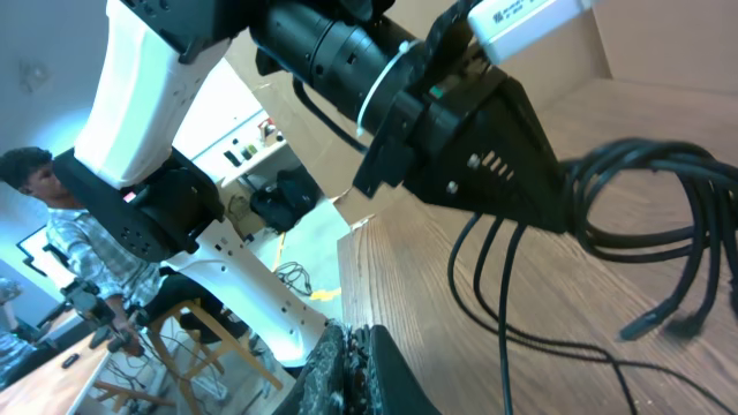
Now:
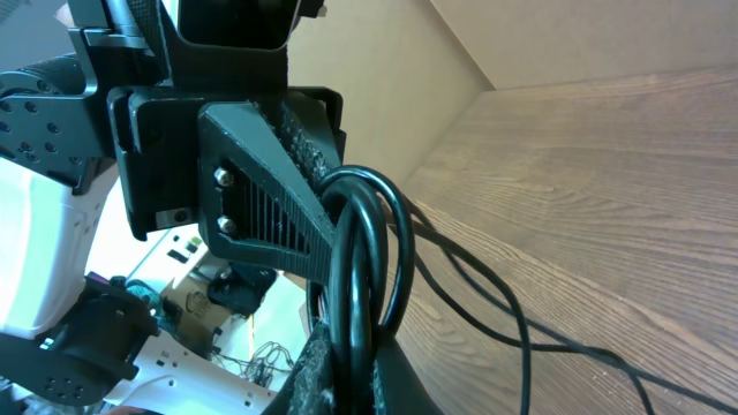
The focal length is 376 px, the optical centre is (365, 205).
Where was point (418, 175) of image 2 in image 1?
hidden
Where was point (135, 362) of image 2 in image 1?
[197, 239]
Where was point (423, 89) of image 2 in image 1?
[533, 56]
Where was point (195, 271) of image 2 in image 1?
[244, 177]
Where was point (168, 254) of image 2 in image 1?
[225, 154]
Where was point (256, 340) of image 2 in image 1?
[282, 256]
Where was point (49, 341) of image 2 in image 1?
[131, 196]
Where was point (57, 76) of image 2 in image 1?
out of view
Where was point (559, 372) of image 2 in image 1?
[597, 384]
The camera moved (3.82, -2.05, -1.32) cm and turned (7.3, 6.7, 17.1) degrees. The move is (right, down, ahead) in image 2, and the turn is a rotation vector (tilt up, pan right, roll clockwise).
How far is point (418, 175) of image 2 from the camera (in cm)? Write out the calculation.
Match in image 1: hidden, so can't triangulate
Estimated depth: about 102.8 cm
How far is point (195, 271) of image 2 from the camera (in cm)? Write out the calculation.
Match in image 1: (244, 177)
Lens distortion: small
Without the rotation = (244, 177) rotated by (-7.3, -6.7, -17.1) degrees = (197, 270)
Parallax in x = 197 - 195 = 2 px, too small to triangulate
Estimated depth: about 354.2 cm
